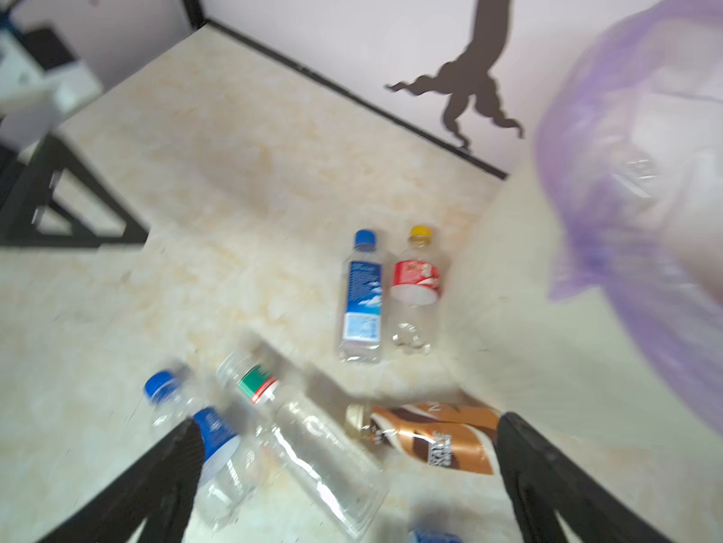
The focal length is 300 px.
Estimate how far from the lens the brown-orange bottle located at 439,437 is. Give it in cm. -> Around 31 cm
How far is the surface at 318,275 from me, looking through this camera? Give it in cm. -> Around 42 cm
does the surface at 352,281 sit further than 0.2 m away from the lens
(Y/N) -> Y
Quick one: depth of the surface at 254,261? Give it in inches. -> Around 17 in
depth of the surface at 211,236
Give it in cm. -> Around 43 cm
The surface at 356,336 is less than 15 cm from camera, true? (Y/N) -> N
